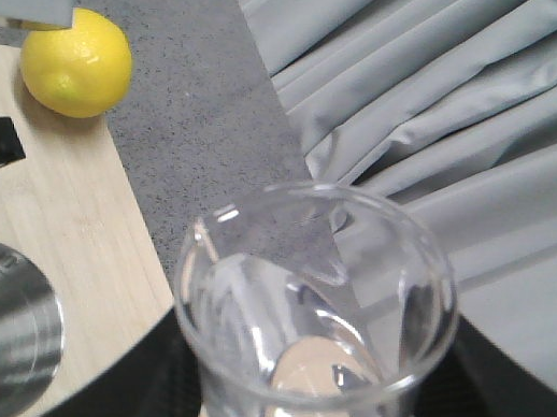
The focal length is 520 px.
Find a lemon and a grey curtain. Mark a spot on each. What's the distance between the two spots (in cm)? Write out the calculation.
Lemon: pixel (76, 61), depth ≈ 31.5 cm
Grey curtain: pixel (452, 66), depth ≈ 59.5 cm
Difference in the image plane ≈ 30.2 cm
Depth difference = 59.5 − 31.5 = 28.0 cm
Distance = √(difference in the image plane² + depth difference²) = √(30.2² + 28.0²) = 41.2 cm
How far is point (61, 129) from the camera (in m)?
0.359
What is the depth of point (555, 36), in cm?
57.7
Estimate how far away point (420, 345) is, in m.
0.101
